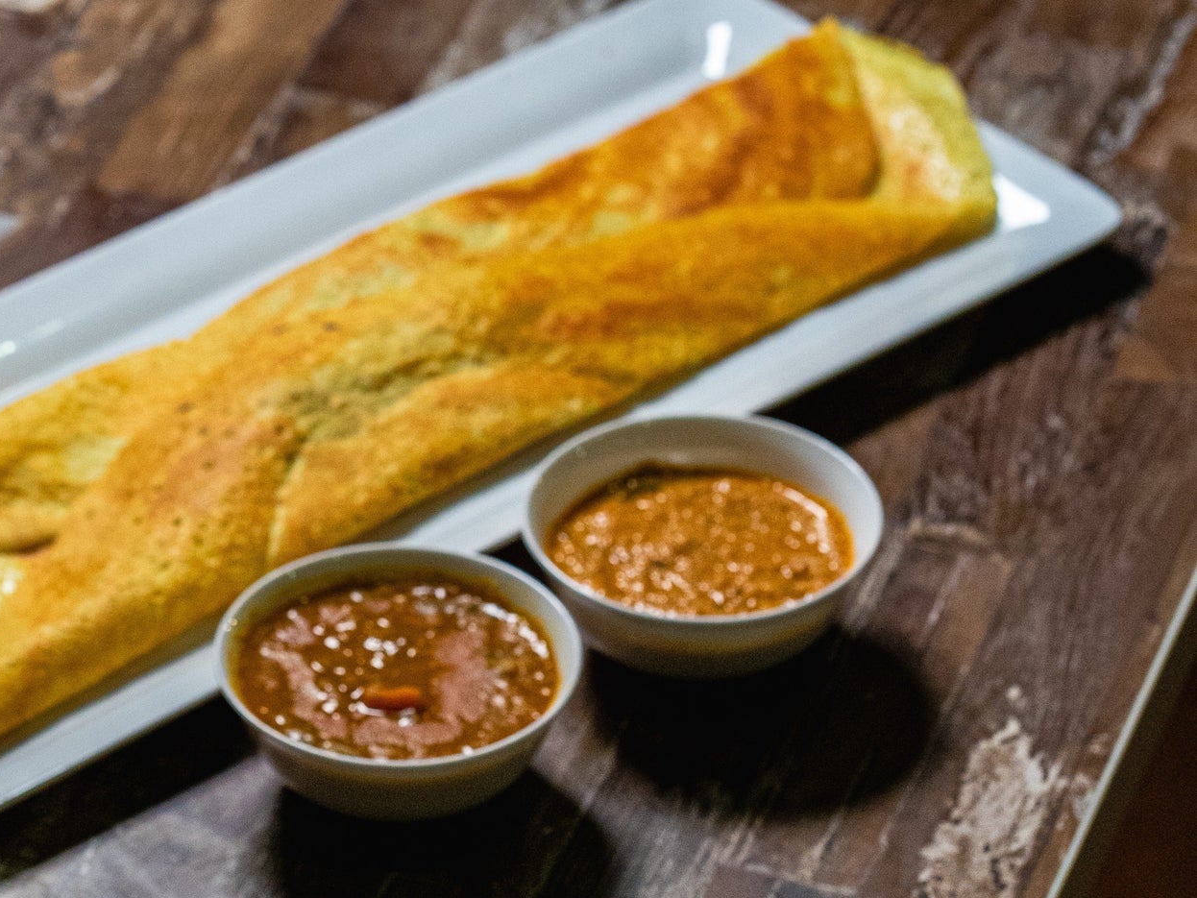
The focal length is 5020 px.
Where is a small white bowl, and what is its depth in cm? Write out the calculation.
Location: (419, 768)
Endpoints: (217, 670), (568, 698)
Apparent span = √((568 − 217)² + (698 − 670)²) = 352 px
Physical span ≈ 7.3 cm
Depth = focal length × physical span / apparent span = 5020 × 7.3 / 352 = 104.1 cm
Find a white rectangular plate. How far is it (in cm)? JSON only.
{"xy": [192, 289], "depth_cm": 121.2}
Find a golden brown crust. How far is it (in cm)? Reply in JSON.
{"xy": [354, 396], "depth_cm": 114.7}
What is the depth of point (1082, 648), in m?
1.104
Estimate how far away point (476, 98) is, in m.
1.263
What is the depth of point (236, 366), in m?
1.159
